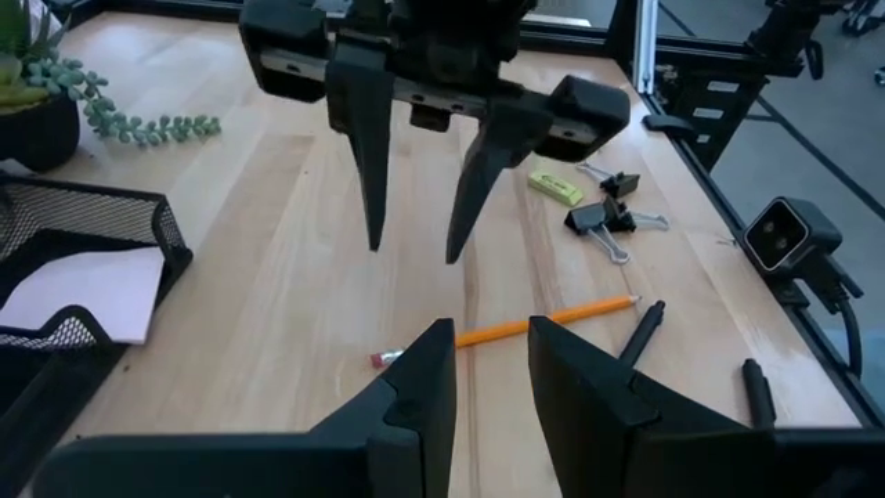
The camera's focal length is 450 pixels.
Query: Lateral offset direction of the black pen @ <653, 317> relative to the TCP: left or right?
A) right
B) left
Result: A
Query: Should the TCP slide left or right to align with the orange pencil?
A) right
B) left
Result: A
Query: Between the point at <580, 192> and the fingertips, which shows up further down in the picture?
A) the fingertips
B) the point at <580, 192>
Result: A
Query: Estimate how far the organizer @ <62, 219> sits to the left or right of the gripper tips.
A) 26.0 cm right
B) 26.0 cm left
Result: B
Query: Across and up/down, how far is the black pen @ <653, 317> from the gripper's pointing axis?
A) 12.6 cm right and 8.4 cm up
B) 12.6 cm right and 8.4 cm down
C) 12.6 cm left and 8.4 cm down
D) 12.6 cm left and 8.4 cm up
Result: B
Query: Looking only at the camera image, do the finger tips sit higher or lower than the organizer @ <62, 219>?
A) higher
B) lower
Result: B
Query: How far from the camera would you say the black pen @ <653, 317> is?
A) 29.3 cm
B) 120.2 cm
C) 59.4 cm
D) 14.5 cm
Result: A
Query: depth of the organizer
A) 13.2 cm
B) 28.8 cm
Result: B
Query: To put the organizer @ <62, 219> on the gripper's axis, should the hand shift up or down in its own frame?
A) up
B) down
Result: B
